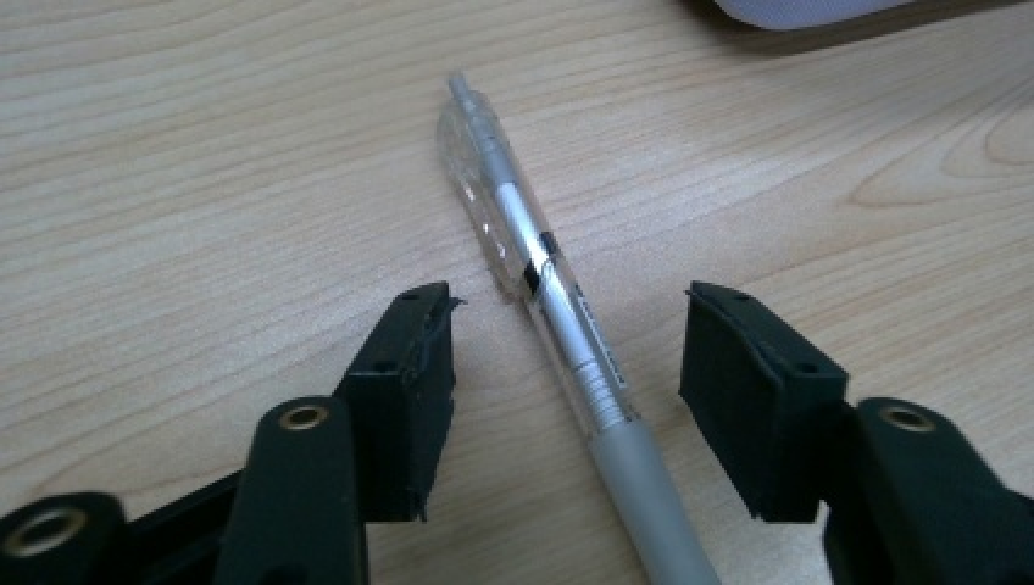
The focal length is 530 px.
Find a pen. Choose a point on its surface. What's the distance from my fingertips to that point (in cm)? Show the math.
Where the fingertips would meet: at (565, 323), depth ~ 11.2 cm
Pen: at (530, 262), depth ~ 11.4 cm
Ahead = object depth - fingertip depth = 11.4 - 11.2 = 0.2 cm
Right of the fingertips ~ -0.7 cm
Down from the fingertips ~ -1.3 cm
Total distance = sqrt(ahead**2 + right**2 + down**2) = sqrt(0.2**2 + (-0.7)**2 + (-1.3)**2) = 1.5 cm
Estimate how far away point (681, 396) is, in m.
0.11
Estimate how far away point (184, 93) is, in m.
0.14
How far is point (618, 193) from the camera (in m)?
0.13
